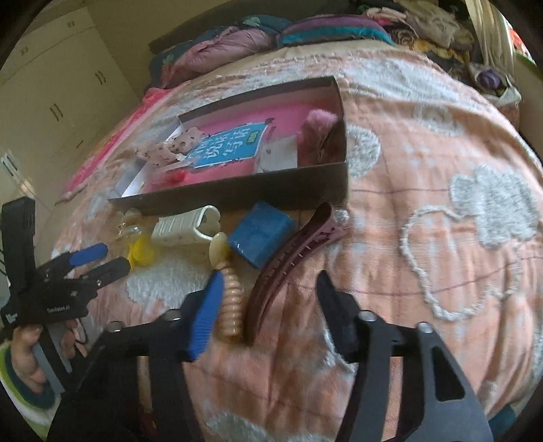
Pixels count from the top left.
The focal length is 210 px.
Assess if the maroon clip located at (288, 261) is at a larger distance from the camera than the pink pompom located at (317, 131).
No.
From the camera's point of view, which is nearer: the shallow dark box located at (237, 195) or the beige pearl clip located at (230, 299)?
The beige pearl clip.
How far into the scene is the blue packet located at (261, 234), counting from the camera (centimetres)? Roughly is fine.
14 centimetres.
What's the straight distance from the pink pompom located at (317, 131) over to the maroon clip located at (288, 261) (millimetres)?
115 millimetres.
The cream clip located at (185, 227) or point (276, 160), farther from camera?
Point (276, 160).
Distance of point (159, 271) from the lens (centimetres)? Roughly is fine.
18 centimetres.
